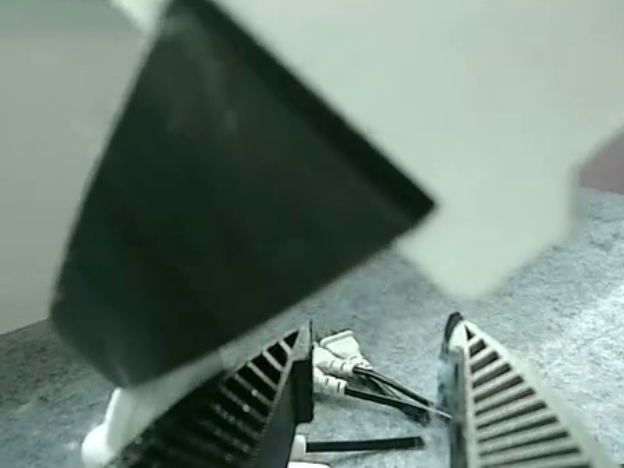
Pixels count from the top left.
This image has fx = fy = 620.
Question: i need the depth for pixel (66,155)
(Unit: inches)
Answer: 18.0

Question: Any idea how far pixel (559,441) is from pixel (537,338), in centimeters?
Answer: 30.5

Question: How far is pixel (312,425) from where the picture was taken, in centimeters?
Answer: 31.5

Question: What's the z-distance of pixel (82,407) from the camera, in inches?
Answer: 13.5

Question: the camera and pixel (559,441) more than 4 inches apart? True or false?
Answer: False

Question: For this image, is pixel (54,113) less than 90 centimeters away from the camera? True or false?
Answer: True

